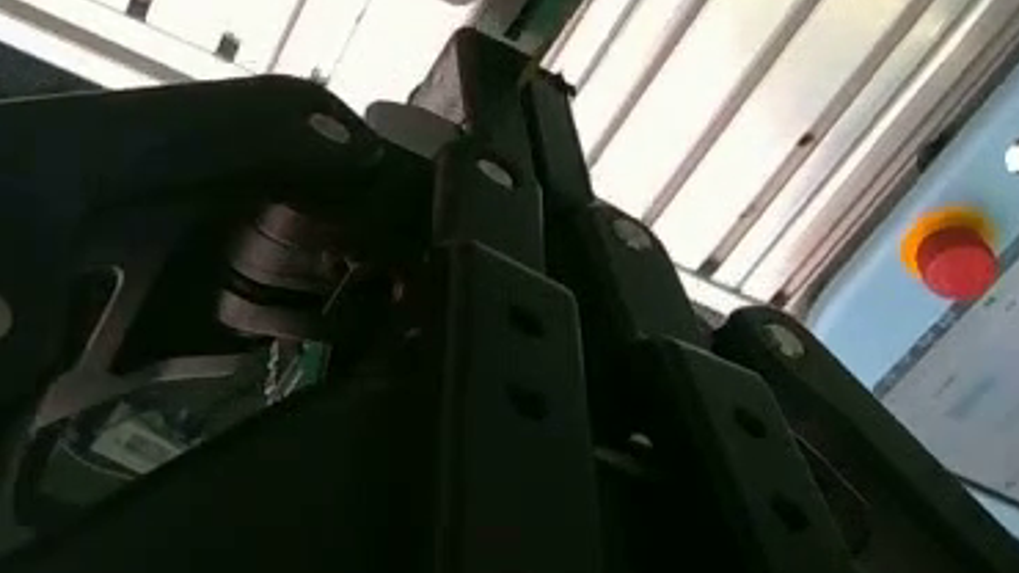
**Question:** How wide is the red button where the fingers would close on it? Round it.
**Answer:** ~3 centimeters

